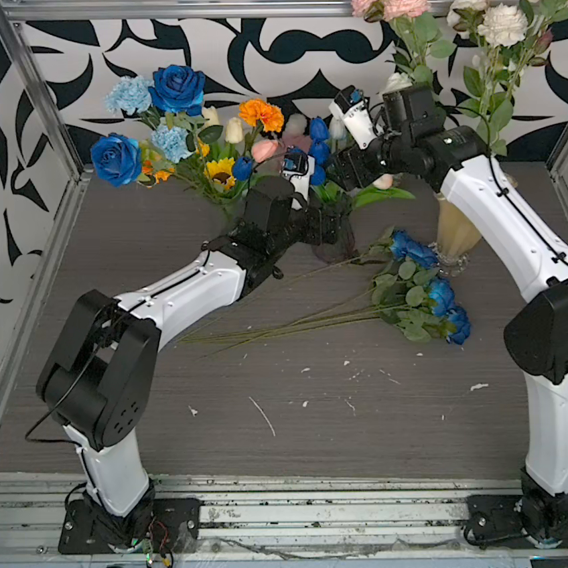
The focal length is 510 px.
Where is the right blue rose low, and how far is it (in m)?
(440, 324), 0.932 m
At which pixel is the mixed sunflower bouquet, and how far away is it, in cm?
(162, 124), 66.8 cm
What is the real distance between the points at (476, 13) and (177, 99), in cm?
55.5
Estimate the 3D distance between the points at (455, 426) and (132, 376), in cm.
60.5
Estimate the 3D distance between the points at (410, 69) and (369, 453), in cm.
62.7
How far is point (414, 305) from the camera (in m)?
0.921
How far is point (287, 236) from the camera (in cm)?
75.8
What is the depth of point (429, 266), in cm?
98.6
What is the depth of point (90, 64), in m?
1.058
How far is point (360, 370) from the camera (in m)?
0.909
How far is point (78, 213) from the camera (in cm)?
115.4
